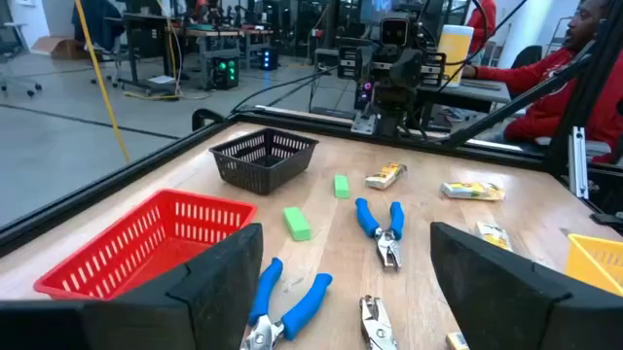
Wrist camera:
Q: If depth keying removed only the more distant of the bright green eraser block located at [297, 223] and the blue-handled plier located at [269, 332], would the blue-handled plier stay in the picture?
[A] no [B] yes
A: [B]
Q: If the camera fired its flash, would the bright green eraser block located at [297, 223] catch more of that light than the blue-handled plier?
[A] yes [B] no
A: [B]
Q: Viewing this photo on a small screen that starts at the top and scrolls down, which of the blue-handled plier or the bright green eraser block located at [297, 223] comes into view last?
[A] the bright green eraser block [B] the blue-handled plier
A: [B]
